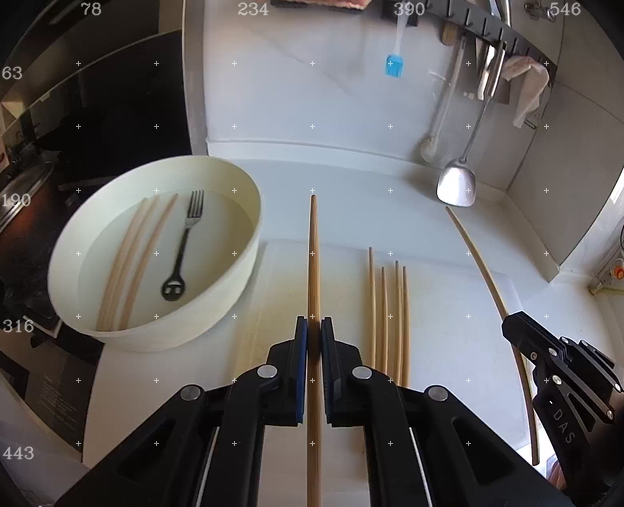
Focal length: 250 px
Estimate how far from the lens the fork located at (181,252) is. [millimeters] 261 millimeters.
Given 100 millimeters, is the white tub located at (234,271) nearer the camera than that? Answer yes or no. No.
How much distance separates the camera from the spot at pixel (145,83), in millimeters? 278 millimeters.
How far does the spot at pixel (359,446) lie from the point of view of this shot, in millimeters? 159 millimeters.
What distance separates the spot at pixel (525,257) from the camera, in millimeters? 375 millimeters.
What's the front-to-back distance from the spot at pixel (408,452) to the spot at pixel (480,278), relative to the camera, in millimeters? 262 millimeters.
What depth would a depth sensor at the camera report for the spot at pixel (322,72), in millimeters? 357 millimeters.
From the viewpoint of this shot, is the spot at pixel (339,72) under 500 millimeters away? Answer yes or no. Yes.
